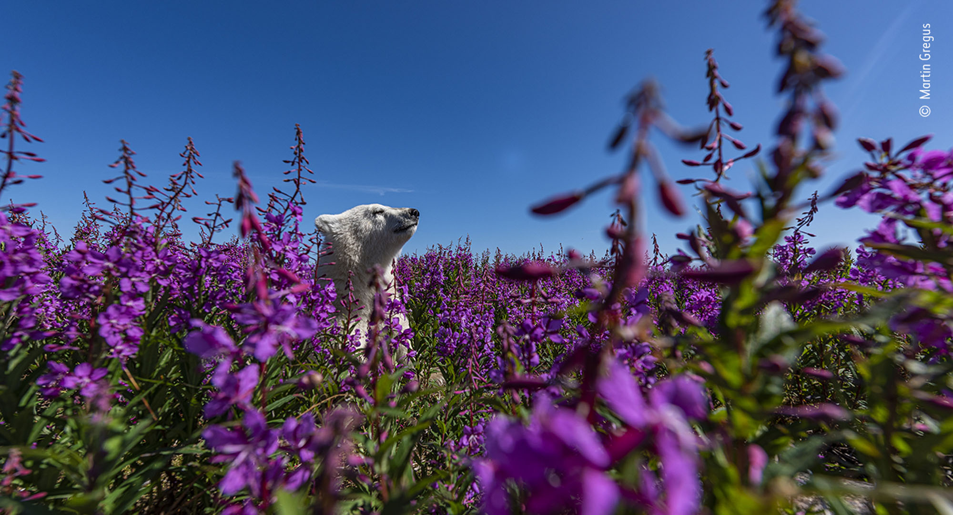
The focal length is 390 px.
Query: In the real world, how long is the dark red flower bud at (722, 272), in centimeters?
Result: 1.7
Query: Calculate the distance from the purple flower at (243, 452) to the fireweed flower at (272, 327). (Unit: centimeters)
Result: 4.3
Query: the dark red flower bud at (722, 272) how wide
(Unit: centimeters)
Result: 0.5
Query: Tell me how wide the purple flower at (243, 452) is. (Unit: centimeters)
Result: 2.8
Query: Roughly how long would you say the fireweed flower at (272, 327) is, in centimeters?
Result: 3.1
